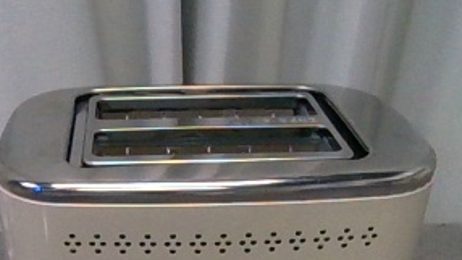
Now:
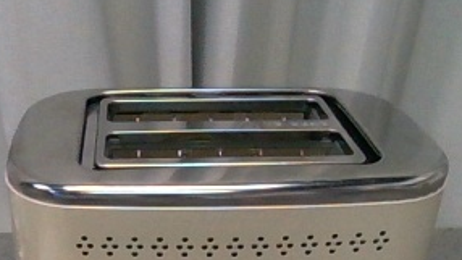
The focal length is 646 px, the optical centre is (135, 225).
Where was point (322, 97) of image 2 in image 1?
[311, 93]
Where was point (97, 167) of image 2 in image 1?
[85, 164]
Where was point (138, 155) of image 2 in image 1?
[126, 153]
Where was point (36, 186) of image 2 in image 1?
[24, 184]
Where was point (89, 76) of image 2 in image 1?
[79, 74]
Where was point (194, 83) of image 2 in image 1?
[185, 80]
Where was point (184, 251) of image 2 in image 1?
[172, 247]
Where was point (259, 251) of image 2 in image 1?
[247, 247]
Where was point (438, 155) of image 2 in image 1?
[426, 151]
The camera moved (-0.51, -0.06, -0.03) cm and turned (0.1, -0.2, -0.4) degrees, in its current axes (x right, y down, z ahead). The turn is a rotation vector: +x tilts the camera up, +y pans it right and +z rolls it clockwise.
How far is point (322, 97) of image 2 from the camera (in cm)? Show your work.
Same point in image 1: (311, 93)
Lens distortion: small
Corrected for the turn = (311, 93) rotated by (-0.1, 0.2, 0.4) degrees = (314, 95)
Disparity in x = 314 - 322 = -8 px, too small to triangulate
Depth: about 45.1 cm
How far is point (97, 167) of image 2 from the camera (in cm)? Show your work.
Same point in image 1: (85, 164)
Lens distortion: small
Corrected for the turn = (85, 164) rotated by (-0.1, 0.2, 0.4) degrees = (88, 165)
Disparity in x = 88 - 97 = -9 px, too small to triangulate
Depth: about 34.9 cm
